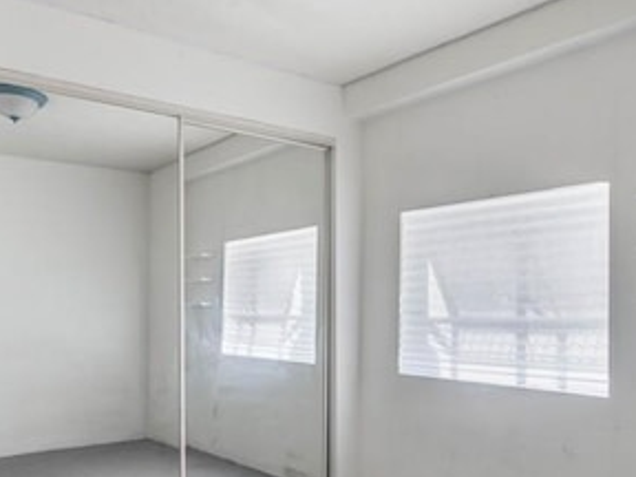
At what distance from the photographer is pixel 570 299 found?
2.98 m

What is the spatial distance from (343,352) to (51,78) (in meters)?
2.18

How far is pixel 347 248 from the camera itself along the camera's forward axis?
165 inches

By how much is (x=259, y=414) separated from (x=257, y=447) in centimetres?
20

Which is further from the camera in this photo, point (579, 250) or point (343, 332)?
point (343, 332)

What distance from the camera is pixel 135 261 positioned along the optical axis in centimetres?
374

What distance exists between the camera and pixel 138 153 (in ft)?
12.4

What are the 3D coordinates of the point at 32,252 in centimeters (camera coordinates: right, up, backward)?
(-145, -9, -350)

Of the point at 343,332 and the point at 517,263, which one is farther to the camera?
the point at 343,332

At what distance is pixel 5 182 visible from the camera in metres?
3.44

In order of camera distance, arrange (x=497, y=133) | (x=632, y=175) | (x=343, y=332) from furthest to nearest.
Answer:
(x=343, y=332) → (x=497, y=133) → (x=632, y=175)

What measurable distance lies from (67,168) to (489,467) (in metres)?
2.73

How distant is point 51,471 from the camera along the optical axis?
11.6 ft

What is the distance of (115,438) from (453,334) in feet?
6.49

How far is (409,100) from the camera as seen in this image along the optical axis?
3888mm

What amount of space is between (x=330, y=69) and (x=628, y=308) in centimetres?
218

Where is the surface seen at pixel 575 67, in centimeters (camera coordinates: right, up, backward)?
(118, 77, -309)

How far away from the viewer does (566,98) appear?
310cm

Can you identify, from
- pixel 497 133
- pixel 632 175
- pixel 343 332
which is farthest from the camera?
pixel 343 332

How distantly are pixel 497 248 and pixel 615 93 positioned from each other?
2.90 feet

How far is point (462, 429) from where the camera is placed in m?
3.43

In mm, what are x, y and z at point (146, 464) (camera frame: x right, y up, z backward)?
(-960, -1287, -3711)

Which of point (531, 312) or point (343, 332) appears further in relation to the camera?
point (343, 332)
